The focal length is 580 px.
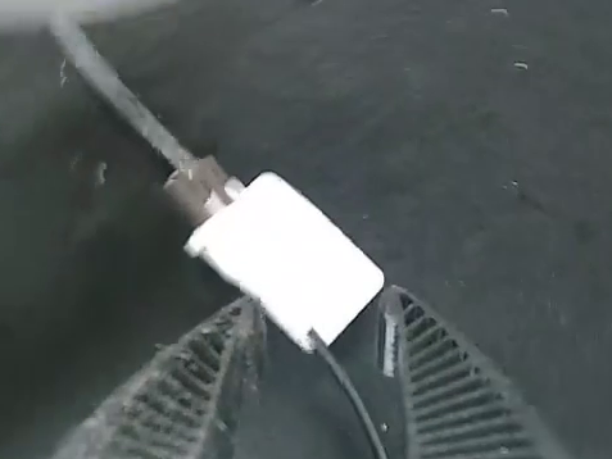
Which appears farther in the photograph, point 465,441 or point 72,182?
point 72,182

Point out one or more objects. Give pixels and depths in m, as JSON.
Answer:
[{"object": "white block", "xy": [285, 260], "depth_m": 0.169}]

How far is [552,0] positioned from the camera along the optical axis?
217 millimetres

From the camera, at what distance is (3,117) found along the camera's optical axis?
7.24 inches

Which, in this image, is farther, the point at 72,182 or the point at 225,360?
the point at 72,182

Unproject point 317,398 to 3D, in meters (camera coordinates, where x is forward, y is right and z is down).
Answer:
(0.174, 0.003, 0.050)

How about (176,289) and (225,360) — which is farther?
(176,289)

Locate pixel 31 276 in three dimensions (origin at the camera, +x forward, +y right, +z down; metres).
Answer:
(0.174, -0.081, 0.014)

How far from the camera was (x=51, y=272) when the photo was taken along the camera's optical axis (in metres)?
0.17

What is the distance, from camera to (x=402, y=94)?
0.20 m

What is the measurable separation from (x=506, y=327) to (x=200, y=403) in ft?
0.40

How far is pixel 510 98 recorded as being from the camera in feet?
0.67

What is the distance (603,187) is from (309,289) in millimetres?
112

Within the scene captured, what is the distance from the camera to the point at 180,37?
196mm

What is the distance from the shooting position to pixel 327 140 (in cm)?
19.4

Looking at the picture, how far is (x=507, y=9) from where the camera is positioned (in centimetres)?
21.4

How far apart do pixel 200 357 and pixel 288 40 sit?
0.422 ft

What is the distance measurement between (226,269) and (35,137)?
75 mm
